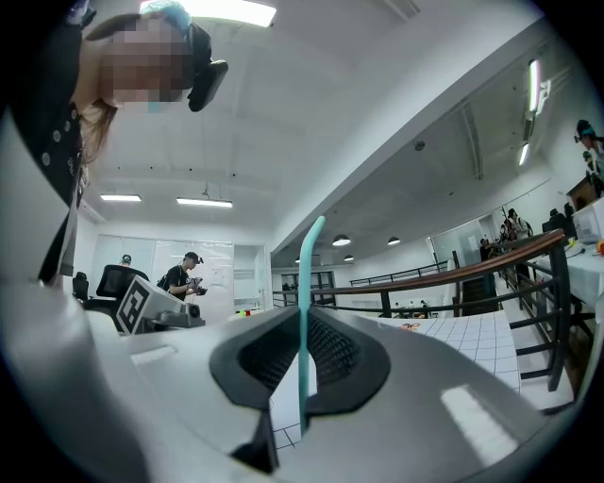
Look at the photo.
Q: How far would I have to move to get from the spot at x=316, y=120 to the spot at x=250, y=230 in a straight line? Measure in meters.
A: Approx. 3.23 m
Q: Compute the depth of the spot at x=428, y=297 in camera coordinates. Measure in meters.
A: Approx. 4.12 m
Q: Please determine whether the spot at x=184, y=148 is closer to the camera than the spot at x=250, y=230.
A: Yes
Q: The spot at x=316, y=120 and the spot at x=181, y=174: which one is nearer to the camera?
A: The spot at x=316, y=120
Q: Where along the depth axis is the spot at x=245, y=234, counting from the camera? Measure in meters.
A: Approx. 3.93 m
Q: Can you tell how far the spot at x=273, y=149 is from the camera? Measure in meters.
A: Approx. 2.66 m
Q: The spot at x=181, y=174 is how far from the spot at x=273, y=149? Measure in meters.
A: Approx. 2.28 m
